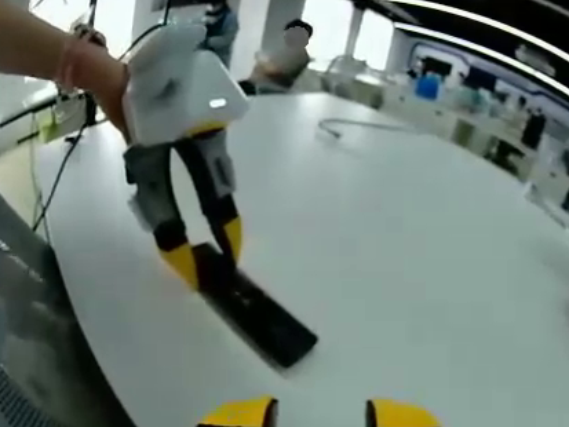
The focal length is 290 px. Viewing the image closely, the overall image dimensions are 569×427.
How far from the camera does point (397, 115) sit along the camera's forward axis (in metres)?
2.46

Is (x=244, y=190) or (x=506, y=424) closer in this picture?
(x=506, y=424)

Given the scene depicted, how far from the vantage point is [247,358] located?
19.8 centimetres

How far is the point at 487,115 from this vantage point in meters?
2.75

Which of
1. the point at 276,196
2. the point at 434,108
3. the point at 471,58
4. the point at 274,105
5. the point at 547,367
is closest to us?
the point at 547,367

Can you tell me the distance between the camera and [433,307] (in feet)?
0.85

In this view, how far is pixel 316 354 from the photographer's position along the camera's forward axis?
0.675 feet

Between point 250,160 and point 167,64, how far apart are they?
35.6 cm

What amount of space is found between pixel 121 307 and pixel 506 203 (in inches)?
29.94

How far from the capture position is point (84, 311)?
0.685 feet

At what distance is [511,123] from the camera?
8.404 feet

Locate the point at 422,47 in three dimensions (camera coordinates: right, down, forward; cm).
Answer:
(229.8, -309.2, 420.3)

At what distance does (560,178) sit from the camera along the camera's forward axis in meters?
1.63

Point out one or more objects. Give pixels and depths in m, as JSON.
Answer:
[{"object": "remote", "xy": [267, 317], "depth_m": 0.218}]

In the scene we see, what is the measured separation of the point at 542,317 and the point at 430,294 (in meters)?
0.18

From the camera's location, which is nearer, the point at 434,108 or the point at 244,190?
the point at 244,190

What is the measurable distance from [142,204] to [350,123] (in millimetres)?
757

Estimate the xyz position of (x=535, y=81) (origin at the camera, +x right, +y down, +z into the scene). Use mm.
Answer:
(3857, -2390, 3063)
